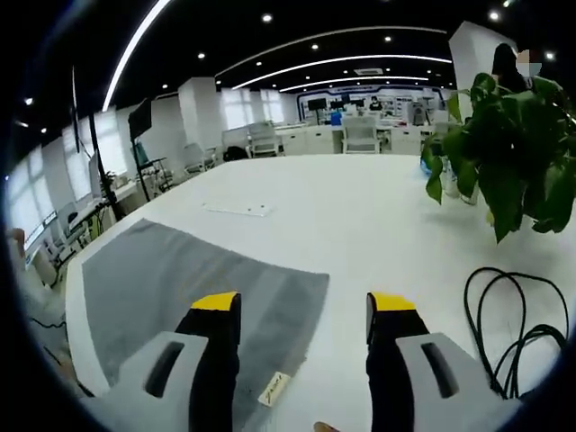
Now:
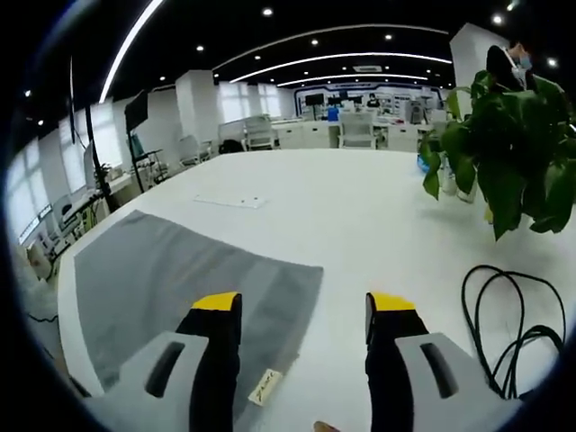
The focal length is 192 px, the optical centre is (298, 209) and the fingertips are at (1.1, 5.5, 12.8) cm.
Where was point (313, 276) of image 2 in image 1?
[319, 283]
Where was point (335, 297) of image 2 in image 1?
[340, 302]
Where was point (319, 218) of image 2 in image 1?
[325, 225]
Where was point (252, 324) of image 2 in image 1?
[261, 330]
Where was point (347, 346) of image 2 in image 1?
[352, 351]
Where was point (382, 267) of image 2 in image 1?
[386, 272]
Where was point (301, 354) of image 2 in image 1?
[309, 357]
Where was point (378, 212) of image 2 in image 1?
[382, 218]
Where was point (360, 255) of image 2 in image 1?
[364, 260]
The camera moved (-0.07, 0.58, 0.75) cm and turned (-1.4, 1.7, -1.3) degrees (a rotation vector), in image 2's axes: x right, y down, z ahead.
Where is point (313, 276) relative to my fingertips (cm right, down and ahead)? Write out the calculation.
In image 1: (319, 283)
Lens distortion: small
With the camera's turn undone = (319, 283) rotated by (1.4, -1.7, 1.3) degrees = (311, 278)
Disparity in x = 311 - 313 = -2 px, too small to triangulate
Depth ≈ 23.2 cm
Right of the camera ≈ 1.9 cm
Down from the camera ≈ 8.5 cm
Offset = (right, down, depth) - fingertips = (1.9, 8.5, 23.2) - (1.1, 5.5, 12.8) = (0.8, 3.0, 10.4) cm
Would the fingertips close on that exact spot? no
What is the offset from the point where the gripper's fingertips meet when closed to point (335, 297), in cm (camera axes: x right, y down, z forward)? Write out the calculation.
In image 1: (340, 302)
Lens distortion: small
With the camera's turn undone = (340, 302) rotated by (1.4, -1.7, 1.3) degrees = (332, 297)
Disparity in x = 332 - 335 = -3 px, too small to triangulate
Depth ≈ 19.9 cm
Right of the camera ≈ 4.2 cm
Down from the camera ≈ 10.0 cm
Offset = (right, down, depth) - fingertips = (4.2, 10.0, 19.9) - (1.1, 5.5, 12.8) = (3.1, 4.5, 7.1) cm
Would the fingertips close on that exact spot? no
